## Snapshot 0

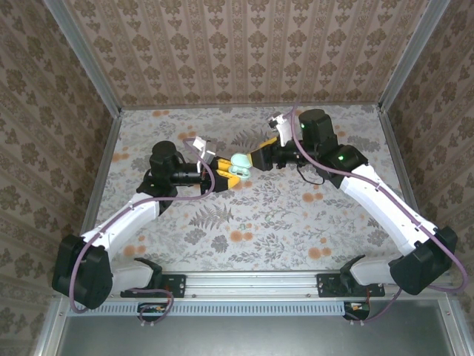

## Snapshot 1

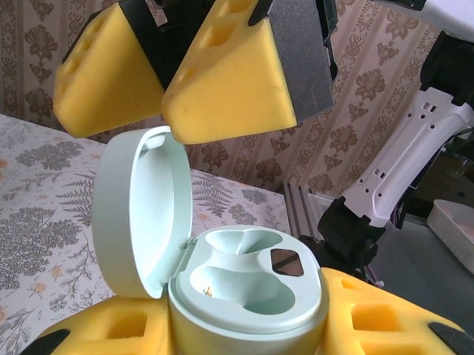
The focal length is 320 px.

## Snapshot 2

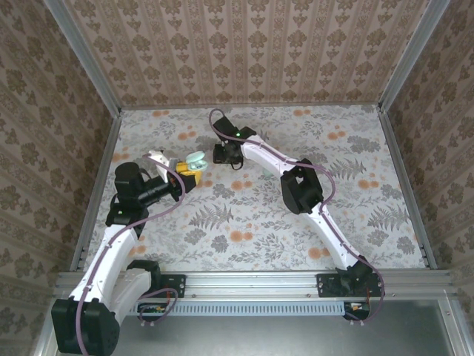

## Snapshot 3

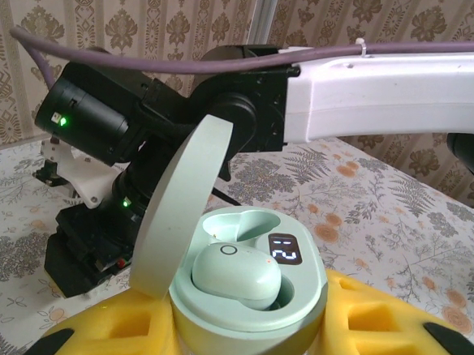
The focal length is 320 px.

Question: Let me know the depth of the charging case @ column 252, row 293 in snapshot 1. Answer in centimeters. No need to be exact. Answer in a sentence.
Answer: The depth of the charging case @ column 252, row 293 in snapshot 1 is 8 cm.

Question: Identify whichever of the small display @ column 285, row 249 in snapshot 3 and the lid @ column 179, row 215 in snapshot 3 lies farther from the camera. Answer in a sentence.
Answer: For the small display @ column 285, row 249 in snapshot 3 versus the lid @ column 179, row 215 in snapshot 3, the deeper object is the small display.

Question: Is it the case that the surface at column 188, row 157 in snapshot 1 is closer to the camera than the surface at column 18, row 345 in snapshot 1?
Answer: no

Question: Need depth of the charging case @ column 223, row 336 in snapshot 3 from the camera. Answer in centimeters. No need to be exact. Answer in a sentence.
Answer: The camera sees the charging case @ column 223, row 336 in snapshot 3 at a depth of 6 cm.

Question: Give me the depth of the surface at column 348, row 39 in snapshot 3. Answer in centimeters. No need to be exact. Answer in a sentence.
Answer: Along the camera's viewing axis, the surface at column 348, row 39 in snapshot 3 is 76 cm out.

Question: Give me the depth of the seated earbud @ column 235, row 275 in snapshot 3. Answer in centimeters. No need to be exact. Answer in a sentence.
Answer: From where the picture was taken, the seated earbud @ column 235, row 275 in snapshot 3 is about 7 cm away.

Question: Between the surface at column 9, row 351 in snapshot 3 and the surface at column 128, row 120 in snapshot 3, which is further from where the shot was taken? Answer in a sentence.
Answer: Of the surface at column 128, row 120 in snapshot 3 and the surface at column 9, row 351 in snapshot 3, the one sitting further away is the surface at column 9, row 351 in snapshot 3.

